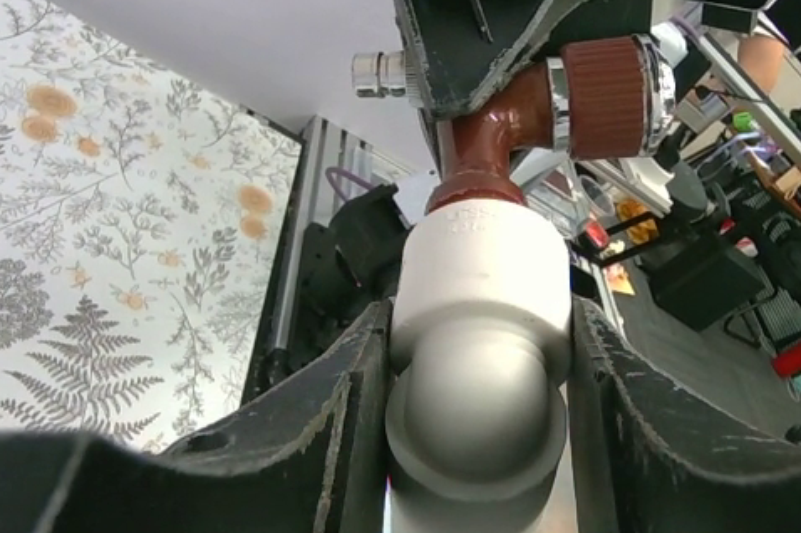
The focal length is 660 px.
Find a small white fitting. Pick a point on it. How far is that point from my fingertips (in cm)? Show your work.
Where the fingertips would meet: at (483, 311), depth ~ 14.9 cm
Small white fitting: at (480, 356), depth ~ 11.4 cm
Ahead = object depth - fingertip depth = 11.4 - 14.9 = -3.5 cm
Right of the fingertips ~ 0.0 cm
Down from the fingertips ~ 0.3 cm
Total distance = sqrt(ahead**2 + right**2 + down**2) = sqrt((-3.5)**2 + 0.0**2 + 0.3**2) = 3.5 cm
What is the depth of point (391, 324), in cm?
12.8
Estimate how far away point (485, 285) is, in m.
0.12
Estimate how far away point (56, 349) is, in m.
0.47
